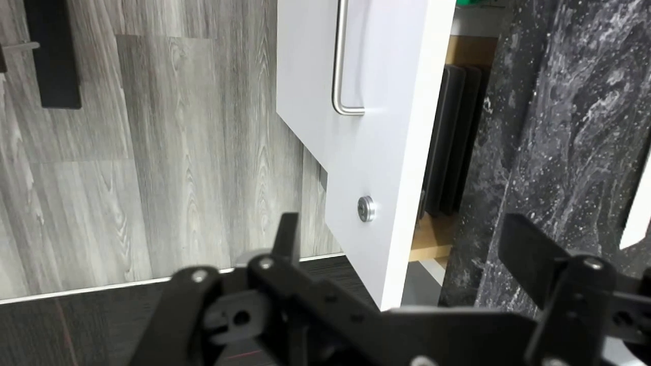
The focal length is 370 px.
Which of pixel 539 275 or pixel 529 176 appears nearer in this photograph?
pixel 539 275

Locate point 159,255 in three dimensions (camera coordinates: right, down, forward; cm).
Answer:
(-47.4, 20.2, 104.8)

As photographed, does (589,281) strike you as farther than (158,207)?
No

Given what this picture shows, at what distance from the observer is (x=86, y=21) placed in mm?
789

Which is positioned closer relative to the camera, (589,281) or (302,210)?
(589,281)

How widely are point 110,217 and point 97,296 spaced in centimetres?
24.9

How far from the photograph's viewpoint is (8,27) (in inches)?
29.59

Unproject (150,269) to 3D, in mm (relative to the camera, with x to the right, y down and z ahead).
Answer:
(-504, 243, 1056)

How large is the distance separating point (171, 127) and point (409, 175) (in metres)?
0.79

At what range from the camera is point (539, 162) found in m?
0.24

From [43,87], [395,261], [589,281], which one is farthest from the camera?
[43,87]

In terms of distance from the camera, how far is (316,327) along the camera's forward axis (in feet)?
0.28

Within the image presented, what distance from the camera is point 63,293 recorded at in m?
1.00

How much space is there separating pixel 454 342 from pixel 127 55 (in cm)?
95.2

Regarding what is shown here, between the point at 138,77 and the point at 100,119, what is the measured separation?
0.13 meters

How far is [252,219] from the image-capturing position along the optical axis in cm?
111.2

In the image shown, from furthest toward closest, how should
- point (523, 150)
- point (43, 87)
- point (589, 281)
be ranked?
point (43, 87), point (523, 150), point (589, 281)

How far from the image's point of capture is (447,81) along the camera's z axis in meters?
0.34

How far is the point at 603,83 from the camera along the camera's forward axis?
0.23 meters

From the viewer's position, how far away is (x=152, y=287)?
3.523ft

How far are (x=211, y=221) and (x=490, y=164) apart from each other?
0.94 m

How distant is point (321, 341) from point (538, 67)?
0.20 m

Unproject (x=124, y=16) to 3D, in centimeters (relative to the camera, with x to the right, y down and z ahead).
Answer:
(-44.2, -36.4, 81.1)
